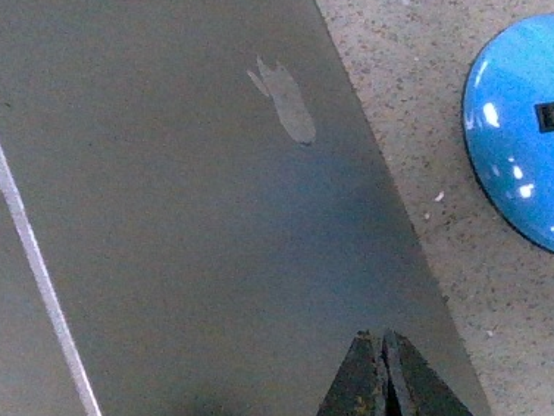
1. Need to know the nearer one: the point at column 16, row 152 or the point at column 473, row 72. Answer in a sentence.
That would be the point at column 16, row 152.
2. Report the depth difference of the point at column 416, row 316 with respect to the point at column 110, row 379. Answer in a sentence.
The gap is 16.0 centimeters.
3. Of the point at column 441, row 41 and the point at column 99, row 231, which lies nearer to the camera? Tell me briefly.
The point at column 99, row 231, it seems.
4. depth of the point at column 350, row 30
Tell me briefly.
Looks like 30.3 centimeters.
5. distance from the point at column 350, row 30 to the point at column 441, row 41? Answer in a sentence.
I get 5.4 centimeters.
